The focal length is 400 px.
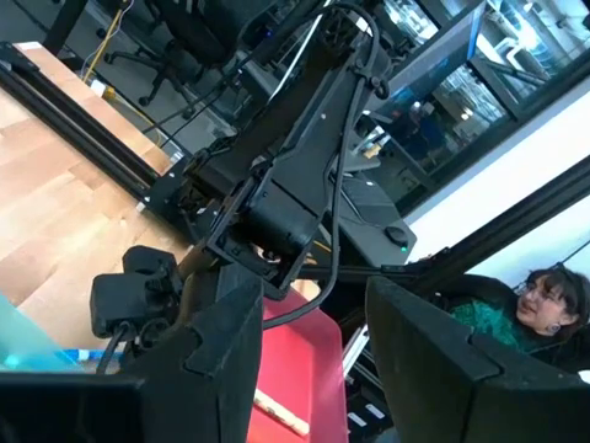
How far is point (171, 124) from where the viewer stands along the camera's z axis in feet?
8.232

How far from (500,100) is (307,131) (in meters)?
3.124

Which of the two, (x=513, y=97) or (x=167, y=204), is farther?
(x=513, y=97)

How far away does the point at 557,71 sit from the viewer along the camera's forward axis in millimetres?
2895

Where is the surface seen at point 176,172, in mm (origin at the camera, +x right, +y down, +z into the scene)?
(-214, -87, 703)

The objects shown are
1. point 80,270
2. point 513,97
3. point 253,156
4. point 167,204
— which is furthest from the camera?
point 513,97

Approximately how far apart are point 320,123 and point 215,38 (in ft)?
8.517

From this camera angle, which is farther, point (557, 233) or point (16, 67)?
point (557, 233)

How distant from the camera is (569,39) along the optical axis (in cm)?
287.2

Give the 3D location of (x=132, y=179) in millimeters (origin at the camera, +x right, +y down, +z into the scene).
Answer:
(-266, -69, 632)

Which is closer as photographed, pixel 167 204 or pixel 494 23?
pixel 167 204

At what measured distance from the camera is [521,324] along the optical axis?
4.369 feet

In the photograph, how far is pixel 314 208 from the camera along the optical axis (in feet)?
1.145

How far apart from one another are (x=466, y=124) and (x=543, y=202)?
285.6cm

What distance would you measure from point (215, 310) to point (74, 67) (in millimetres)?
2442

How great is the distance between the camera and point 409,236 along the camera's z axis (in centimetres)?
140.1

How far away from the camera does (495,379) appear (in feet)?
0.186

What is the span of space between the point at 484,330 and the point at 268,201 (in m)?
1.272

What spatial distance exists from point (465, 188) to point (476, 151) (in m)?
0.303

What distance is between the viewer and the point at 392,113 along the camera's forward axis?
1.355 m

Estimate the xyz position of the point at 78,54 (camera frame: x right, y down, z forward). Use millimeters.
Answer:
(-1221, -938, 2150)

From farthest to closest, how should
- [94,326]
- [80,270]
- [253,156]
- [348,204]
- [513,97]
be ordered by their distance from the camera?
[513,97] > [348,204] > [253,156] > [80,270] > [94,326]

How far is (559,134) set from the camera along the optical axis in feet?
9.099
